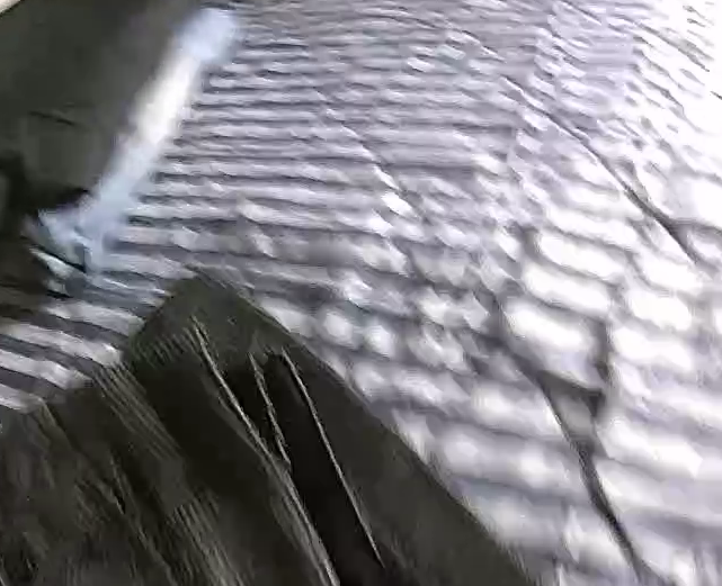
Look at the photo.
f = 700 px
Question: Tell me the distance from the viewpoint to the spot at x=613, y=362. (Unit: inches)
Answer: 10.7

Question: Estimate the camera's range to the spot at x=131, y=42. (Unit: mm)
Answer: 464

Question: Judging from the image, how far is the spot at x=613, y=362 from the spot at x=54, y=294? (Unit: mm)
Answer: 321

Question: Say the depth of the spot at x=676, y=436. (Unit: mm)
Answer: 241

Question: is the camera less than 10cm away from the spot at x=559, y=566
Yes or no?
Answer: No

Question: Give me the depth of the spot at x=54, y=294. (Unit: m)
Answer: 0.402

